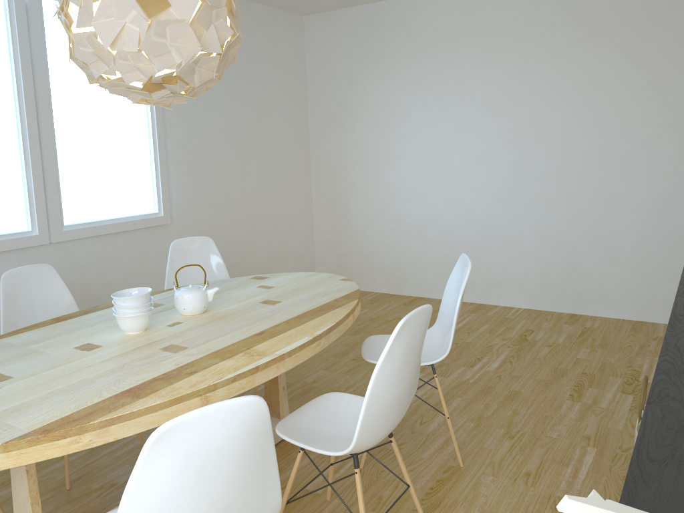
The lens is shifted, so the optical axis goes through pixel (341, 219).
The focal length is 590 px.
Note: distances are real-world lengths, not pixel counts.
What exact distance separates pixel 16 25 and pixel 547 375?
12.2 feet

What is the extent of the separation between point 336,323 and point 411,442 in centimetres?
89

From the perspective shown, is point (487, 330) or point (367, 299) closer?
point (487, 330)

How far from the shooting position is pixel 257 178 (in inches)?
208

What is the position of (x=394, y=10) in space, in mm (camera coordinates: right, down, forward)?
(468, -1864, 5278)

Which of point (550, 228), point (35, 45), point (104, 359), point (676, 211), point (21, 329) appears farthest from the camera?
point (550, 228)

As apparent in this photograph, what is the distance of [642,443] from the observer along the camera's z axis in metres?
0.88

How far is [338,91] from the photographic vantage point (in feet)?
18.7

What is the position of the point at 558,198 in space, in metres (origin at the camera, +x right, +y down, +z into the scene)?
(1.73, -0.16, 4.72)

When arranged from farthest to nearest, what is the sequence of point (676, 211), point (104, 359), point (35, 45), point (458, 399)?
point (676, 211), point (35, 45), point (458, 399), point (104, 359)

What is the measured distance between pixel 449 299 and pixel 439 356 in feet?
1.05

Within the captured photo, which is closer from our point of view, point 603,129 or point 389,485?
point 389,485

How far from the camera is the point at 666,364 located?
3.87 feet

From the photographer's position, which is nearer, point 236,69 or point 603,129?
point 603,129

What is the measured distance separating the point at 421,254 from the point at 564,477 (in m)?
3.06

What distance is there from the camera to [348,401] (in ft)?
7.24

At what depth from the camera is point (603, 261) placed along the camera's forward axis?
460 centimetres

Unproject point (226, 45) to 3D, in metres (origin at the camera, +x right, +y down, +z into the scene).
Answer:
(-0.40, -0.61, 2.08)

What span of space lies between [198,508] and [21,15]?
322 cm

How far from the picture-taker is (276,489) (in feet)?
4.64

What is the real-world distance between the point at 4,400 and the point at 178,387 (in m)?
0.49

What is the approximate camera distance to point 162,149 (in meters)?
4.32

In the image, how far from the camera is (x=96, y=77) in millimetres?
2031
